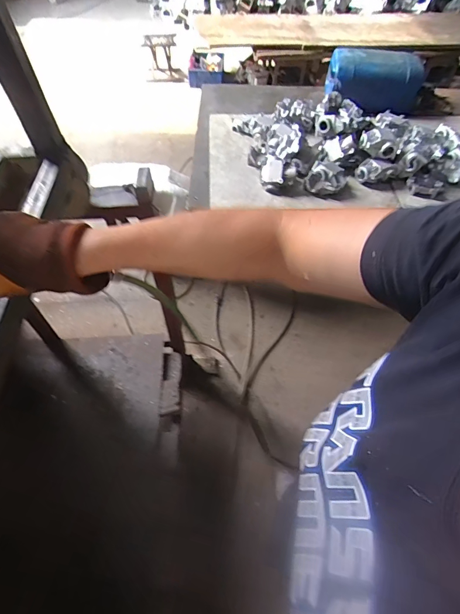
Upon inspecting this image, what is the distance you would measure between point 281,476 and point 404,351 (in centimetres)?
115.4

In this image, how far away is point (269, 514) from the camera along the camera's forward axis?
119.7 cm

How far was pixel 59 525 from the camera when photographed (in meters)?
0.961

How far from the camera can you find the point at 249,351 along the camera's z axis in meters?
1.529

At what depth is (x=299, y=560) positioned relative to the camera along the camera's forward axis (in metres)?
0.246

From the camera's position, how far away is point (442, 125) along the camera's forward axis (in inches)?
71.83

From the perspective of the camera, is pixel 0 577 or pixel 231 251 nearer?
pixel 231 251

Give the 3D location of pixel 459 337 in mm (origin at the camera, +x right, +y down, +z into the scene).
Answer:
(129, 17, 202)

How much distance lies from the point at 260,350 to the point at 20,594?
3.441ft

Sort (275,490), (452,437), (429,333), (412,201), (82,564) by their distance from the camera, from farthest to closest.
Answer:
(412,201) > (275,490) > (82,564) > (429,333) > (452,437)

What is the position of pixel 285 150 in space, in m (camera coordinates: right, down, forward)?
(0.255, -0.718, 1.656)

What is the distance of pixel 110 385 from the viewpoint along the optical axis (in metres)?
1.243

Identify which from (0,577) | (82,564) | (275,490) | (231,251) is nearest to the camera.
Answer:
(231,251)

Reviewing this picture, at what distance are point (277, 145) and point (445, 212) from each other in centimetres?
164.0

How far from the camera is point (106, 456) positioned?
3.535 ft

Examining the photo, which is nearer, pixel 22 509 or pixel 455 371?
pixel 455 371

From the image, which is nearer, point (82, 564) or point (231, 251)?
point (231, 251)

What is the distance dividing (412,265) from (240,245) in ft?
0.497

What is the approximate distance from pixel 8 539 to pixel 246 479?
0.706 meters

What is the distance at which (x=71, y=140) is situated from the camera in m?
2.503

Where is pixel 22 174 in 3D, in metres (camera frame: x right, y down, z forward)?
(-0.368, -0.234, 0.638)

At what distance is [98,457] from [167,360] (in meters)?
0.381

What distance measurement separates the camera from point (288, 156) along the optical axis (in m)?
1.617
